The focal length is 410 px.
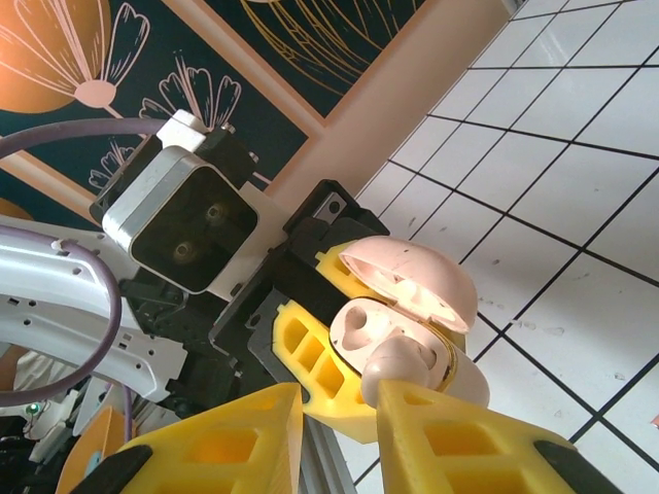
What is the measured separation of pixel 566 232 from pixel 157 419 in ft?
2.183

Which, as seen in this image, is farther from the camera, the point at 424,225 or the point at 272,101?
the point at 272,101

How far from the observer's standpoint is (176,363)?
17.73 inches

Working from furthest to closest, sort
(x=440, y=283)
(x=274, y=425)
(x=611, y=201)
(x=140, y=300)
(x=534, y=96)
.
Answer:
(x=534, y=96), (x=611, y=201), (x=140, y=300), (x=440, y=283), (x=274, y=425)

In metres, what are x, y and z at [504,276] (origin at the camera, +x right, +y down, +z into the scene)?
(0.169, 0.024, 0.393)

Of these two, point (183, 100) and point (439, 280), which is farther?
point (183, 100)

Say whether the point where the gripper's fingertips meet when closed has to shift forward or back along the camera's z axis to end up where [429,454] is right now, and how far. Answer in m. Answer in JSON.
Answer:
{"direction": "back", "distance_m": 0.033}

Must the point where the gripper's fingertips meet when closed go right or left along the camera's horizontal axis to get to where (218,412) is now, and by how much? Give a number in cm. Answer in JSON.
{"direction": "left", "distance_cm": 2.2}

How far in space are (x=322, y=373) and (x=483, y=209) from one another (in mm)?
383

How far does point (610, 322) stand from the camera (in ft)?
0.985

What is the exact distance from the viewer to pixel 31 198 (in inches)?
25.49

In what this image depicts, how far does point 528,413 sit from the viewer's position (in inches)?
12.05

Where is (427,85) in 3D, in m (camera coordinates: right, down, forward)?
(0.182, -0.305, 0.747)

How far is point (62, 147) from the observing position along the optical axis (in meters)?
0.632

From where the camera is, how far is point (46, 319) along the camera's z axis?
38.5 centimetres

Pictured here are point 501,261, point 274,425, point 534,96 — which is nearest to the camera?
point 274,425

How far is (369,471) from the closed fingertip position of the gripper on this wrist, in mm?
337

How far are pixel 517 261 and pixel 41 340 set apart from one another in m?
0.464

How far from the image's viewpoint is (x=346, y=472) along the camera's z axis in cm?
39.8

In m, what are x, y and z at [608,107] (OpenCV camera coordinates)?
(0.288, -0.148, 0.415)

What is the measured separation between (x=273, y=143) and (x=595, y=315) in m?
0.560

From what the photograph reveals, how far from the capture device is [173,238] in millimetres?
144

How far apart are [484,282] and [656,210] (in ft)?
0.492

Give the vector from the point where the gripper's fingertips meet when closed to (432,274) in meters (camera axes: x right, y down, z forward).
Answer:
(0.027, -0.028, 0.020)

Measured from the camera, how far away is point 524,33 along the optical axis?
2.007 feet

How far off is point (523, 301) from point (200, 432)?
353mm

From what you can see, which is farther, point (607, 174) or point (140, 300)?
point (607, 174)
